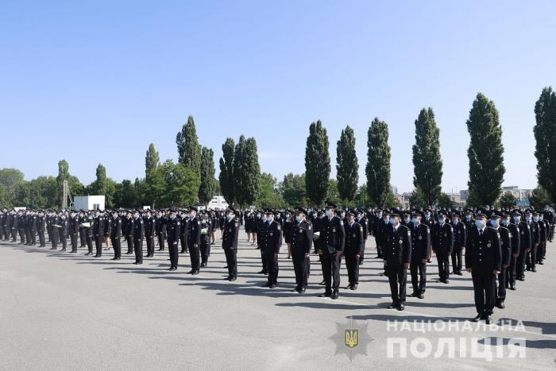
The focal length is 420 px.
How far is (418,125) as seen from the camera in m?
48.5

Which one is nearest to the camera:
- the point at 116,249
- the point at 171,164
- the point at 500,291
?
the point at 500,291

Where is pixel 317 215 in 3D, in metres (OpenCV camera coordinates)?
(1.64, 1.26, 17.48)

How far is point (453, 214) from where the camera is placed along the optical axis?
12.7 m

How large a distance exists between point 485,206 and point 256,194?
3075 cm

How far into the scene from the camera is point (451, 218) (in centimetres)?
1291

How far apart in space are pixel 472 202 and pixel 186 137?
40106 millimetres

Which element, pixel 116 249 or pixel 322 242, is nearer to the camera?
pixel 322 242

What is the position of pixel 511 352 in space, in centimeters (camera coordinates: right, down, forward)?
(317, 226, 569)

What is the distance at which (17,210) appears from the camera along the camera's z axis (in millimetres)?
32000

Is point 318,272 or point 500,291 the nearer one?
point 500,291

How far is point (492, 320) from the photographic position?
7402 mm

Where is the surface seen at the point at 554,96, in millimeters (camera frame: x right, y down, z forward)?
(26365, -8473, 39969)

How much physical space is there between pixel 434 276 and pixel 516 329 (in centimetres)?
561

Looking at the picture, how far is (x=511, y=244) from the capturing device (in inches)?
406

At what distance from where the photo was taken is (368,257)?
17.2m

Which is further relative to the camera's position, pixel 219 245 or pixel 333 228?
pixel 219 245

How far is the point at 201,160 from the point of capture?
222 ft

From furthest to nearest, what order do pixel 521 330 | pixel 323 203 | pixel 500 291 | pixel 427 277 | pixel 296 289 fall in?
pixel 323 203 > pixel 427 277 > pixel 296 289 > pixel 500 291 > pixel 521 330

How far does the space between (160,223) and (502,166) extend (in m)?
34.8

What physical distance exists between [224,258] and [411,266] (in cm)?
940

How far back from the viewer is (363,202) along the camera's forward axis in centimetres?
6122

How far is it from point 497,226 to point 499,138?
38117 millimetres
